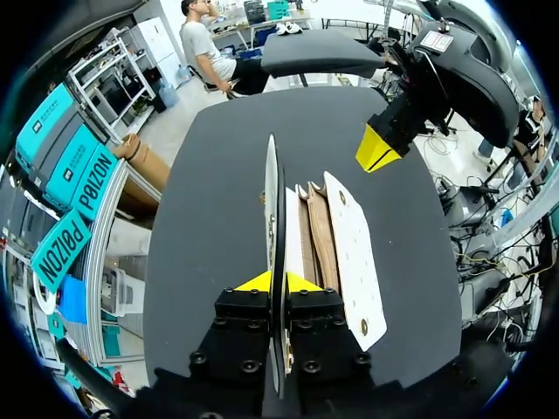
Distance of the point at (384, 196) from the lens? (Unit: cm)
33.8 cm
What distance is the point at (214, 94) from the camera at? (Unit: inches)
94.7 in
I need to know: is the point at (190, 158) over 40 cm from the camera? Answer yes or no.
yes
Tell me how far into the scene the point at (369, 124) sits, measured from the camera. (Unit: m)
0.143 m
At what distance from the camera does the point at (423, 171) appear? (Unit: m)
0.346 m
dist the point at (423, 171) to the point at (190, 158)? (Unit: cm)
63.5 cm
